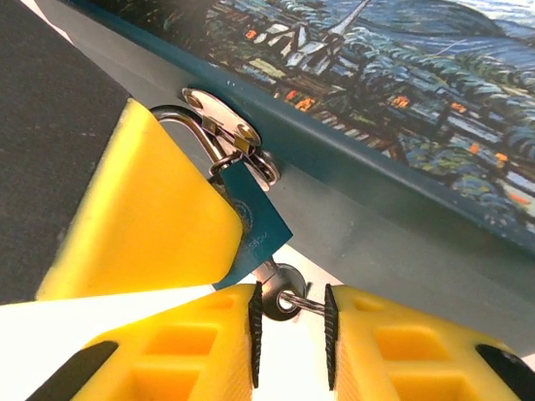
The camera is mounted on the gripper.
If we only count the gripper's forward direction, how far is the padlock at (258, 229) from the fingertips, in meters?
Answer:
0.008 m
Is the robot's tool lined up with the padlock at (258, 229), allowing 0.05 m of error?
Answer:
yes
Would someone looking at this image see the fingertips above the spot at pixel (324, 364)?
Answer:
yes
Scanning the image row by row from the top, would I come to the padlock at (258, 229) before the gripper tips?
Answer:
yes
